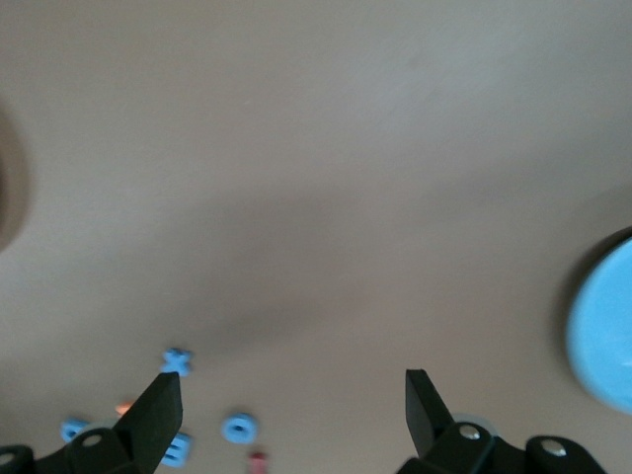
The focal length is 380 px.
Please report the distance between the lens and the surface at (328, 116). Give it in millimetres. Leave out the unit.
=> 333
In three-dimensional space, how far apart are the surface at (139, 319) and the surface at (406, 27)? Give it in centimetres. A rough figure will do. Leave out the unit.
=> 36
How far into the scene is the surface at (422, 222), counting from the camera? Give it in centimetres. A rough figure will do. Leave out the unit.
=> 35
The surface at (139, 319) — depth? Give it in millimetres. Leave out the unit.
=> 378
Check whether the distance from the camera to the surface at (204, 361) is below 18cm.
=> No.
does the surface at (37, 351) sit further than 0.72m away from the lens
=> No.
